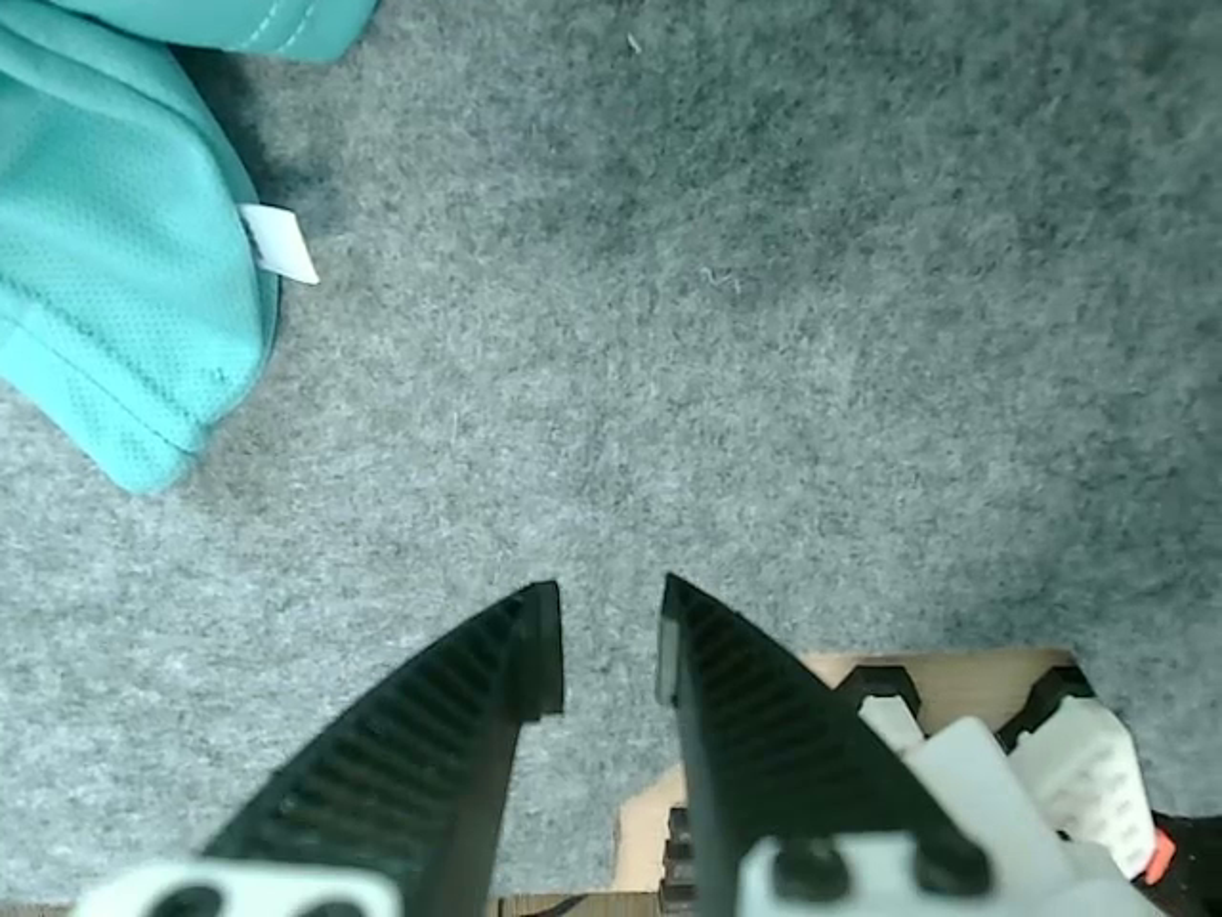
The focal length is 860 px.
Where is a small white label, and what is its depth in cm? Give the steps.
Position in the image: (279, 241)
Edge pixels: (264, 204), (292, 280)
Span in pixels = sqrt((292 - 264)^2 + (280 - 204)^2) = 81 px
True span ≈ 1.4 cm
Distance from the camera = focal length * true span / span in pixels = 860 * 1.4 / 81 = 14.9 cm
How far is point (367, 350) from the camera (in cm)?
17.8
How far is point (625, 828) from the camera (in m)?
0.250
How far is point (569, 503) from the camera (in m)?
0.197
